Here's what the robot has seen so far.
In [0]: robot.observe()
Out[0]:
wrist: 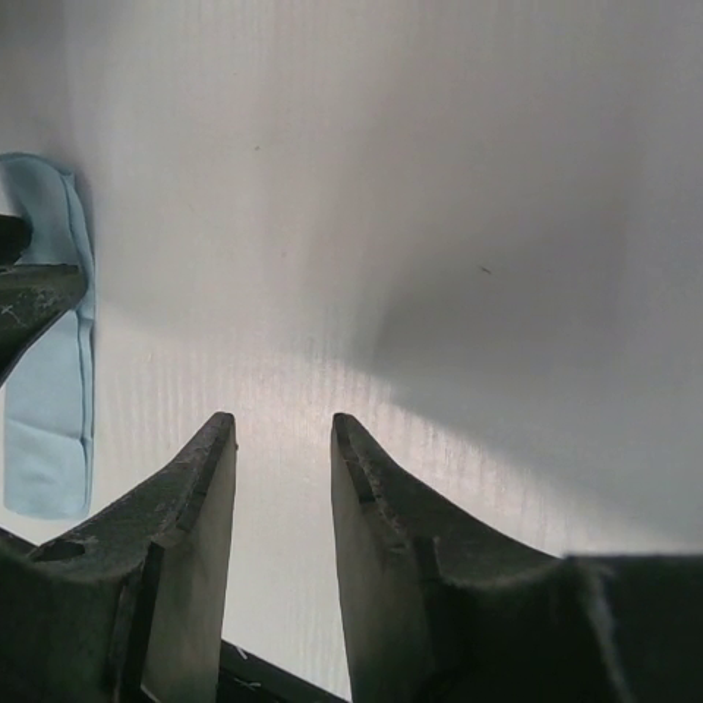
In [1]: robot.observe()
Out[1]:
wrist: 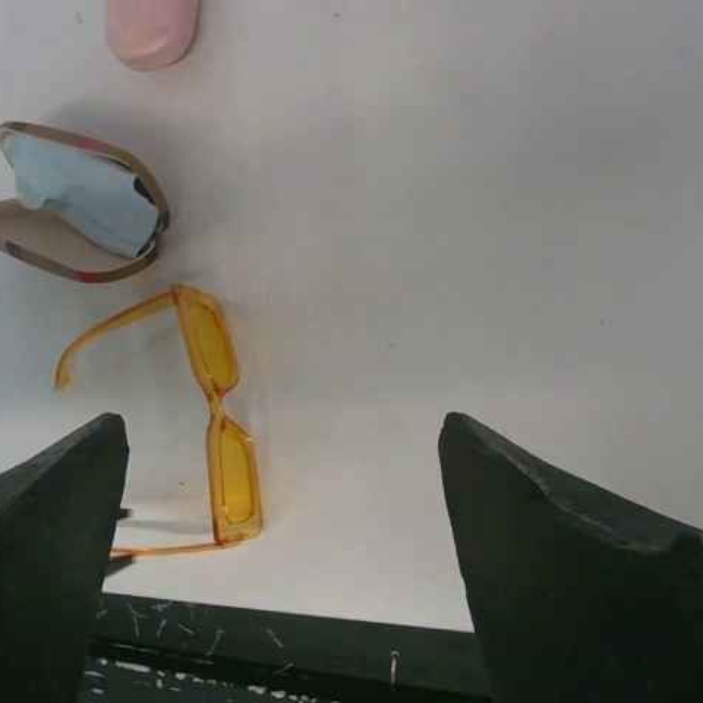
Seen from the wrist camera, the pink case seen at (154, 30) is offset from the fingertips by 8 cm left.
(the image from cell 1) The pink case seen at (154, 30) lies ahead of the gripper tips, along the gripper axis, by 33 cm.
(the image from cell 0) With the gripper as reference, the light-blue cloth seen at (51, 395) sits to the left.
